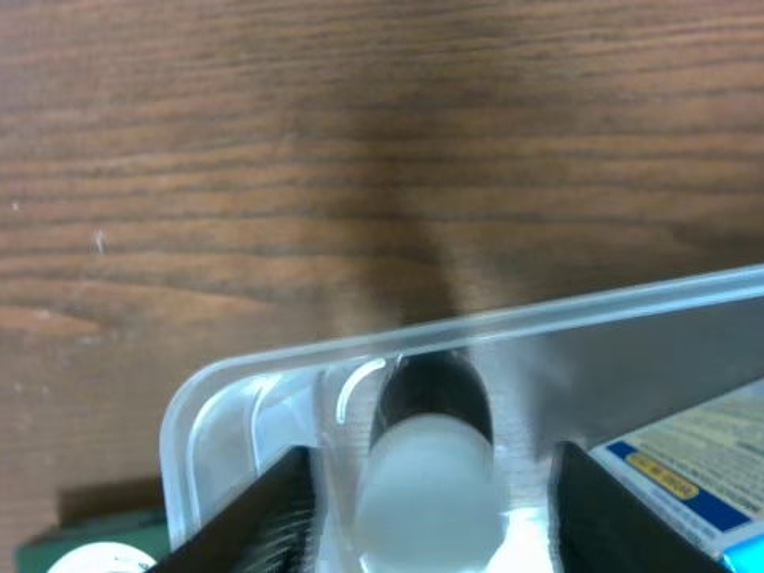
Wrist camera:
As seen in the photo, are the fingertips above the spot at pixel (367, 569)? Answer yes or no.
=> yes
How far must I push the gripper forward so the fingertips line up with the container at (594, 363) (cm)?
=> 10.4
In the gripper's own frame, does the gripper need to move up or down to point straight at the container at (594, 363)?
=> down
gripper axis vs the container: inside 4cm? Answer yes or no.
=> no
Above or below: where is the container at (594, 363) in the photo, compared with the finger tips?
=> above
